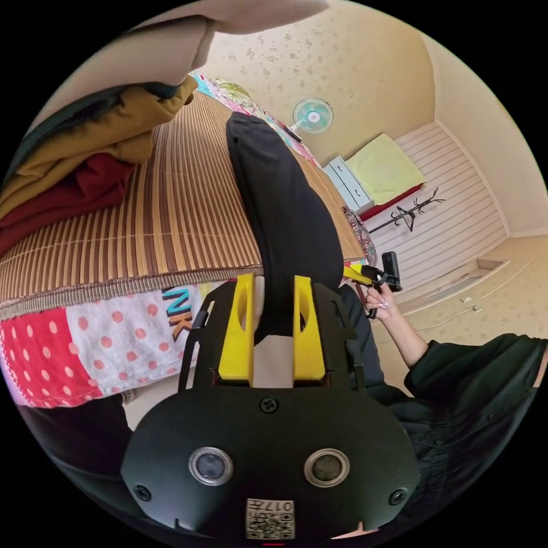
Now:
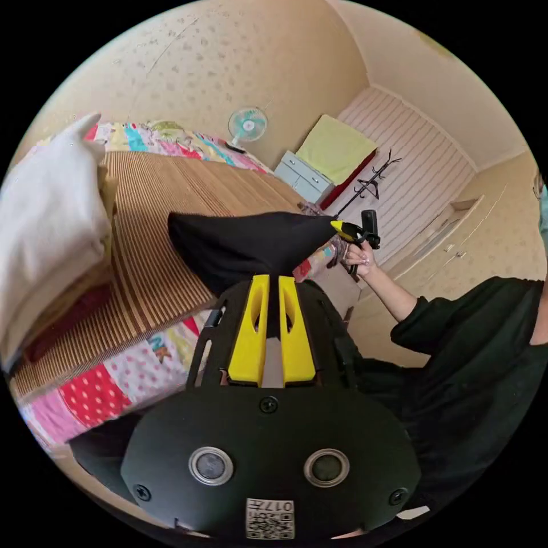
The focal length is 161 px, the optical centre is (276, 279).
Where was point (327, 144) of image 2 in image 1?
[379, 163]
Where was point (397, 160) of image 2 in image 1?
[440, 200]
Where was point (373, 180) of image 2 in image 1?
[412, 211]
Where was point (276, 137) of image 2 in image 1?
[333, 139]
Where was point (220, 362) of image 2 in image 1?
on the gripper
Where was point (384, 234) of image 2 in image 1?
[406, 267]
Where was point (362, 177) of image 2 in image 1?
[402, 205]
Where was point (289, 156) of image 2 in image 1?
[339, 161]
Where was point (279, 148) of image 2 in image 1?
[333, 150]
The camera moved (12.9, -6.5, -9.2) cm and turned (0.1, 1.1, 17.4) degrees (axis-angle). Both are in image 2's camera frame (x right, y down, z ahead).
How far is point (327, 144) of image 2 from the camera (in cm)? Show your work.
Match in image 1: (379, 163)
Lens distortion: too large to triangulate
Depth by eye ≈ 173.3 cm
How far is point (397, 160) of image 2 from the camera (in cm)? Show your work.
Match in image 1: (440, 200)
Lens distortion: too large to triangulate
Depth by eye ≈ 151.3 cm
